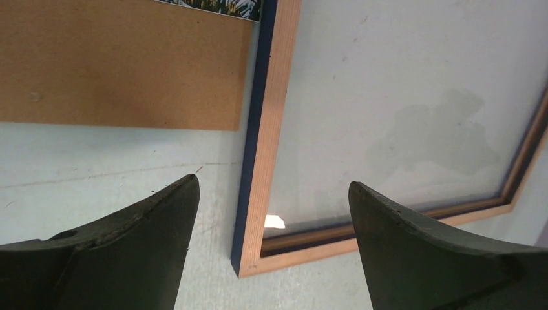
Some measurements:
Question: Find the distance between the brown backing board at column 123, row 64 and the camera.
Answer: 13.9 cm

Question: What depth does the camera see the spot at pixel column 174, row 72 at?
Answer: 15.1 cm

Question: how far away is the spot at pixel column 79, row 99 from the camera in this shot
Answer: 13.6 cm

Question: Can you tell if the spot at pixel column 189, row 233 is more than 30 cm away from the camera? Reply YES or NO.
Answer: NO

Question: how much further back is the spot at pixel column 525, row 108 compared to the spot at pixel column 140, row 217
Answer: 25.9 cm

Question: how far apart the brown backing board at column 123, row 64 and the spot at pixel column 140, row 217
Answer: 8.6 cm

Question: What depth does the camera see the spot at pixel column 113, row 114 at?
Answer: 14.5 cm

